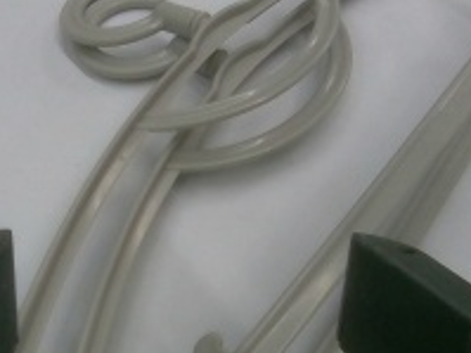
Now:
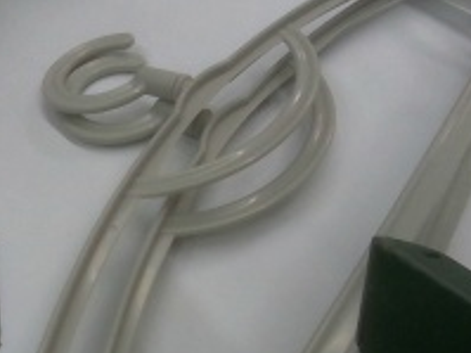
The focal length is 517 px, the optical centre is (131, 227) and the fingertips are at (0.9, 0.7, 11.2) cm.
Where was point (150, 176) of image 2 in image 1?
[160, 111]
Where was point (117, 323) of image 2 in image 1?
[117, 249]
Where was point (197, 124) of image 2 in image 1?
[211, 63]
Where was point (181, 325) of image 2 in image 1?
[179, 256]
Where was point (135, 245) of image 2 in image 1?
[140, 178]
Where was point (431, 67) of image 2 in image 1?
[455, 20]
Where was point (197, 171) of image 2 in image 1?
[208, 109]
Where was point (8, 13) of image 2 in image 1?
out of view
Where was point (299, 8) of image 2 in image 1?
out of view
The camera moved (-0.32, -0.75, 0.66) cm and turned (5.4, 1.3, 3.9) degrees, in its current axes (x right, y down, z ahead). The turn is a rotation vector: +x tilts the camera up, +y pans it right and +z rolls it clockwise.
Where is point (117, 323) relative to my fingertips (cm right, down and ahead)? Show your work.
Same point in image 1: (117, 249)
Lens distortion: small
With the camera's turn undone = (117, 249) rotated by (-5.4, -1.3, -3.9) degrees = (108, 299)
Disparity in y = 299 - 323 = -24 px
Pixels from centre = 299 - 227 = 72 px
Depth = (focal length × move down - pixels from centre × move ahead) / disparity = (517 × (-0.75) - 72 × 0.66) / (-24) = (-387.75 - 47.52) / (-24) = -435.27 / (-24) = 18.1 cm
Right of the camera = (x - centre x) × depth / focal length = (117 - 131) × 18.1 / 517 = -0.5 cm
Down from the camera = (y - centre y) × depth / focal length = (323 - 227) × 18.1 / 517 = 3.4 cm
Offset = (right, down, depth) - fingertips = (-0.5, 3.4, 18.1) - (0.9, 0.7, 11.2) = (-1.4, 2.7, 6.9) cm
If I closed now, would that point be between the fingertips? no
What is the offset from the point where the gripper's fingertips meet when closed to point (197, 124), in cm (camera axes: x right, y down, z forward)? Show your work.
Same point in image 1: (211, 63)
Lens distortion: small
With the camera's turn undone = (211, 63) rotated by (-5.4, -1.3, -3.9) degrees = (188, 111)
Disparity in y = 111 - 124 = -13 px
Pixels from centre = 111 - 227 = -116 px
Depth = (focal length × move down - pixels from centre × move ahead) / disparity = (517 × (-0.75) - (-116) × 0.66) / (-13) = (-387.75 - (-76.56)) / (-13) = -311.19 / (-13) = 23.9 cm
Right of the camera = (x - centre x) × depth / focal length = (197 - 131) × 23.9 / 517 = 3.1 cm
Down from the camera = (y - centre y) × depth / focal length = (124 - 227) × 23.9 / 517 = -4.8 cm
Offset = (right, down, depth) - fingertips = (3.1, -4.8, 23.9) - (0.9, 0.7, 11.2) = (2.2, -5.5, 12.7) cm
If I closed now, would that point be between the fingertips? no
